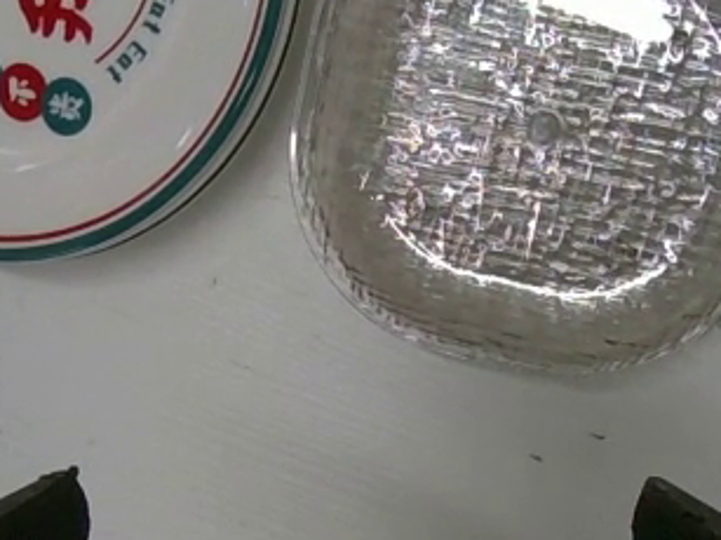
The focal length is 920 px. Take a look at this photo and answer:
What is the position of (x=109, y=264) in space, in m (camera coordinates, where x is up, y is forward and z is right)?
(0.001, 0.336, -0.090)

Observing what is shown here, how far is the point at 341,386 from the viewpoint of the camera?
12.57 inches

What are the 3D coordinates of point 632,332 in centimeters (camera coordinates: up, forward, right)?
(-2.0, 29.3, 8.8)

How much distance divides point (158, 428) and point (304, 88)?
0.434 feet

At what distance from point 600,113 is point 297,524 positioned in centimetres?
17.5

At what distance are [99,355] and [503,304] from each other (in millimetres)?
149

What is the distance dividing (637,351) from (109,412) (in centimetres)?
19.1

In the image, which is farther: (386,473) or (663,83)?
(386,473)

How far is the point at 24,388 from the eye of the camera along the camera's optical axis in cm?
34.8

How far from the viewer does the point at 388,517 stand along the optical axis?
1.049 ft

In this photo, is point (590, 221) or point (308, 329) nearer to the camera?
point (590, 221)

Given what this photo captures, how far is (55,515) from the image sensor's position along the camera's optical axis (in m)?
0.134

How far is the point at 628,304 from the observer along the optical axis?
0.293m

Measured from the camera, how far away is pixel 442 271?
0.306 m

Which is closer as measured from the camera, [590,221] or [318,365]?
[590,221]

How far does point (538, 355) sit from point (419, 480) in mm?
62

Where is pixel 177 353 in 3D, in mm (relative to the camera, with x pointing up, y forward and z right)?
(-30, 333, -66)

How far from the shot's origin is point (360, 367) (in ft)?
1.041

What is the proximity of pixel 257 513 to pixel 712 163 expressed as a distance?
7.71 inches

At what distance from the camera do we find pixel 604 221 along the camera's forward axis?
293 mm

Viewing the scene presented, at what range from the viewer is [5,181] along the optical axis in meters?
0.315
